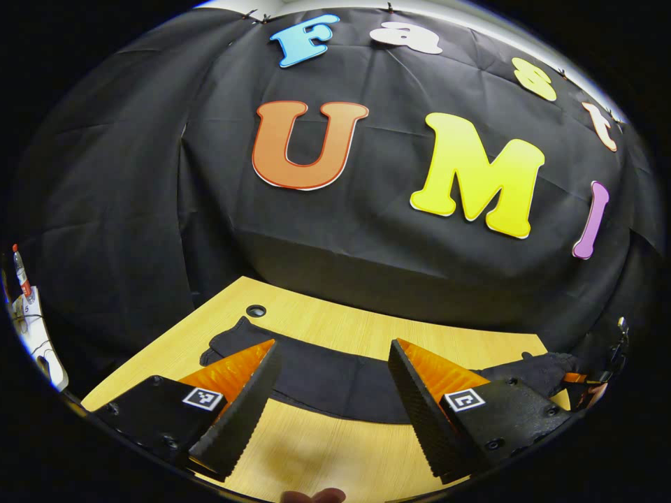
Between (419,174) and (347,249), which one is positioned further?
(347,249)

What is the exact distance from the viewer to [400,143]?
45.9 cm

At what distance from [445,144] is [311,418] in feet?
2.23

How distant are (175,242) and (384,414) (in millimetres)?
790

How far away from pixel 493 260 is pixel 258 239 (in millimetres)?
643

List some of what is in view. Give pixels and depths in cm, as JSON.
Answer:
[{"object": "black cloth wall", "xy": [385, 237], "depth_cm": 52.8}, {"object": "jeans", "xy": [329, 381], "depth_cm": 34.2}, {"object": "table", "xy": [343, 328], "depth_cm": 51.8}]

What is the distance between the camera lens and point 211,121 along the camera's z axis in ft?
1.66

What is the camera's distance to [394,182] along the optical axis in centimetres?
48.9

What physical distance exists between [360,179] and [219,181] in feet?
1.35

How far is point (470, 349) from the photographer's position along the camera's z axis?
0.47m

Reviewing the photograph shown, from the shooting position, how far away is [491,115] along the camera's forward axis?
359 millimetres

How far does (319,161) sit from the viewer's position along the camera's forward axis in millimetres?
516

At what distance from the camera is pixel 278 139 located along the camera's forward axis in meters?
0.52

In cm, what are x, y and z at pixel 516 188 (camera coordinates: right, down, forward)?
(44.0, -17.9, 39.6)

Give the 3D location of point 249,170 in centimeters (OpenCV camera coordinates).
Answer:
(-24.2, -25.8, 56.1)

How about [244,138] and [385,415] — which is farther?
[244,138]

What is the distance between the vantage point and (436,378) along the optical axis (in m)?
0.09
